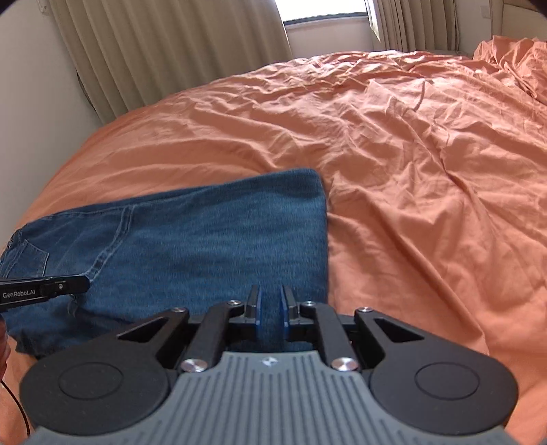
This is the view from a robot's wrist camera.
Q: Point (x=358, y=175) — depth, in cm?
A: Around 27.7 cm
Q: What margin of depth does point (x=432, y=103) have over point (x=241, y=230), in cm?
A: Around 10.9 cm
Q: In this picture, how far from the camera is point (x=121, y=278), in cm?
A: Around 24.5 cm
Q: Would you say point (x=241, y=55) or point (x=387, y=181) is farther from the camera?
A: Point (x=241, y=55)
